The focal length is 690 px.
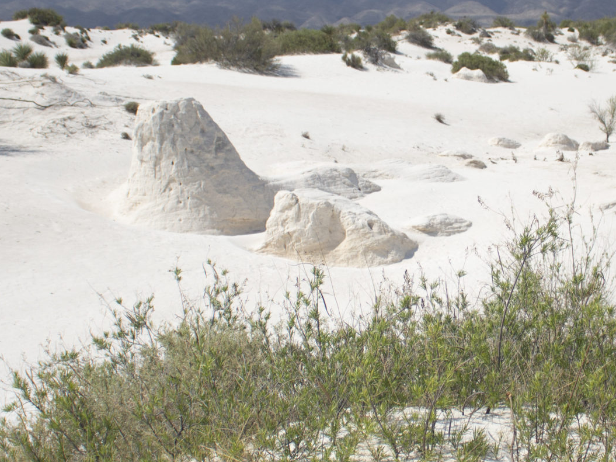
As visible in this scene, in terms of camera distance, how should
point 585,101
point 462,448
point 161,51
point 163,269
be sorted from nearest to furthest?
point 462,448
point 163,269
point 585,101
point 161,51

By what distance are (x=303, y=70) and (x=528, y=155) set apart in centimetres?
1101

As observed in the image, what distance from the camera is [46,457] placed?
3.75 metres

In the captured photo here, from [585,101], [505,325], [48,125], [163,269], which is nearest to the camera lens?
[505,325]

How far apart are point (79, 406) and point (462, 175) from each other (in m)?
9.80

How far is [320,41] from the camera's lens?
2698 centimetres

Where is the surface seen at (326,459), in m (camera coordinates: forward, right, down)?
(3.08, 0.10, 1.01)

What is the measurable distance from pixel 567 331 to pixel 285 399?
167cm

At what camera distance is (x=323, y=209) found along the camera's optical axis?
9247mm

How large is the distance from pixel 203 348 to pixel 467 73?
21.3 m

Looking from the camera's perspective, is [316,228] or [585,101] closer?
[316,228]

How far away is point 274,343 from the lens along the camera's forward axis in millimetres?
4602

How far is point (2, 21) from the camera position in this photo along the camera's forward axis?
3505 cm

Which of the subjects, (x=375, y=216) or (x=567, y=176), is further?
(x=567, y=176)

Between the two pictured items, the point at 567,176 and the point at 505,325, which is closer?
the point at 505,325

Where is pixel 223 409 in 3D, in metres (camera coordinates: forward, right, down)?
(3.60, -0.40, 0.90)

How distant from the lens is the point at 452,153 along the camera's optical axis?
47.9ft

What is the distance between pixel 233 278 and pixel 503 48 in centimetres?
2445

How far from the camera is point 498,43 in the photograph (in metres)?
30.9

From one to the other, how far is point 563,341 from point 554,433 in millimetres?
753

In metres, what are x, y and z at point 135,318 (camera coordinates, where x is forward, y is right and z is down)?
(4.33, -0.99, 0.52)

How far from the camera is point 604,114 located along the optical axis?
727 inches

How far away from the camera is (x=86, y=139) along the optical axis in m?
15.0
